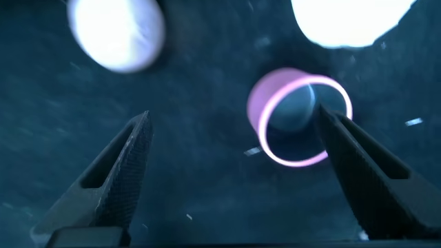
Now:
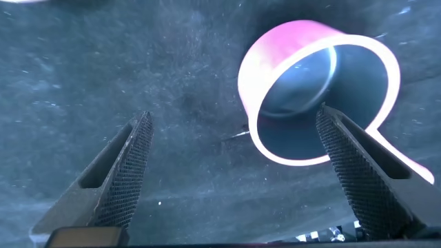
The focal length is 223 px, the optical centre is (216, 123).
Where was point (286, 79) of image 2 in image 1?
[283, 108]
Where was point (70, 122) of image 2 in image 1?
hidden
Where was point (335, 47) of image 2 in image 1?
[311, 85]
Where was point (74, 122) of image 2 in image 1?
hidden
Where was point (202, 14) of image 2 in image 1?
[222, 70]
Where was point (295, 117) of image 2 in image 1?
[291, 136]
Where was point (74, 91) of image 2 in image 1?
hidden
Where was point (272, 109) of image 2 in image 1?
[274, 132]
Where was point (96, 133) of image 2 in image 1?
hidden
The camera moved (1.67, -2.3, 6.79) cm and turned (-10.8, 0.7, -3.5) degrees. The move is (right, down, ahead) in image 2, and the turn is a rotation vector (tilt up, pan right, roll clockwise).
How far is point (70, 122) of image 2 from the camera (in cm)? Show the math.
Same point in image 1: hidden, so can't triangulate
Depth by eye ≈ 17.3 cm
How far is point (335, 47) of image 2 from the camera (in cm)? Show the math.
Same point in image 1: (311, 85)
Lens distortion: small
Corrected for the turn = (311, 85) rotated by (10.8, -0.7, 3.5) degrees = (316, 46)
Shift in x = 316 − 335 = -19 px
Pixels from centre = 316 − 216 = 100 px
Depth = (focal length × move right − pixels from centre × move ahead) ÷ shift = (223 × 1.67 − 100 × 6.79) ÷ (-19) = (372.41 − 679) ÷ (-19) = -306.59 ÷ (-19) = 16.1 cm
